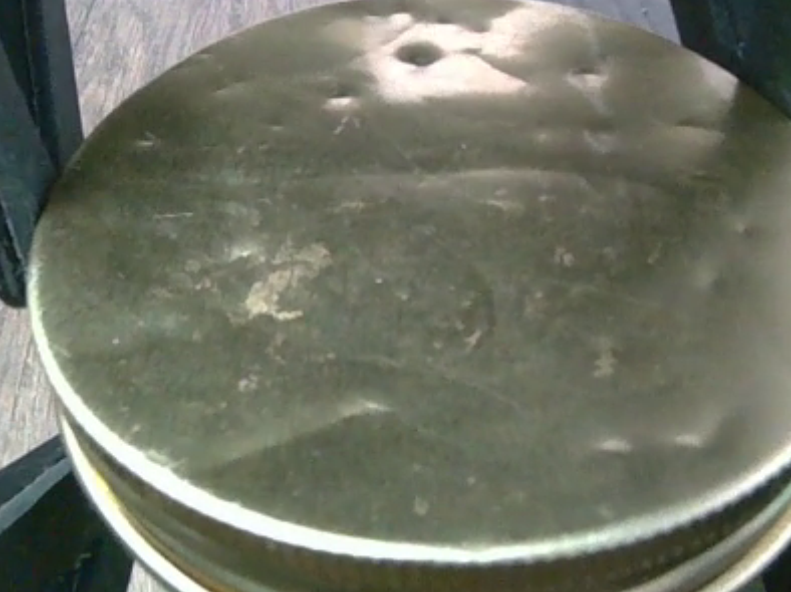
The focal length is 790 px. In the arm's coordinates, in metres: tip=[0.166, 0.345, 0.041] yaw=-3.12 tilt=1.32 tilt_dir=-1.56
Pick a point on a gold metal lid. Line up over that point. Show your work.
Gold metal lid: at (440, 302)
Where the gripper would land: (442, 465)
Error right in the image ~ -0.002 m
Error up in the image ~ -0.007 m, ignoring height (the point only appears above the landing spot because of the viewpoint)
Image right, in the arm's axes = (cos(yaw), sin(yaw)) = (cos(-3.12), sin(-3.12)) = (-1.000, -0.022)
Image up, in the arm's axes = (-sin(yaw), cos(yaw)) = (0.022, -1.000)
Move = error right * image right + error up * image up = -0.002 * (-1.000, -0.022) + (-0.007) * (0.022, -1.000) = (0.002, 0.007) m
New position = tip + move = (0.166, 0.345) + (0.002, 0.007) = (0.168, 0.352) m
Distance to move = sqrt(0.002**2 + 0.007**2) = 0.007 m
Lined up before moving (within 0.02 m)? 0.007 < 0.02, so yes
